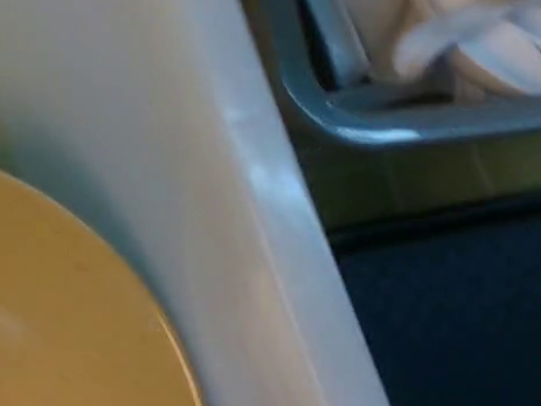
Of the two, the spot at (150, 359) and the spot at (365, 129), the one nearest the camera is the spot at (150, 359).
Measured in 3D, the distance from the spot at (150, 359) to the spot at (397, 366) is 6.1 inches.
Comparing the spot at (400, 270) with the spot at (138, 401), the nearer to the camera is the spot at (138, 401).
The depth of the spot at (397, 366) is 17.4 inches.
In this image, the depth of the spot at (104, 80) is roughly 12.6 inches.
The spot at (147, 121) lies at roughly 12.0 inches from the camera.
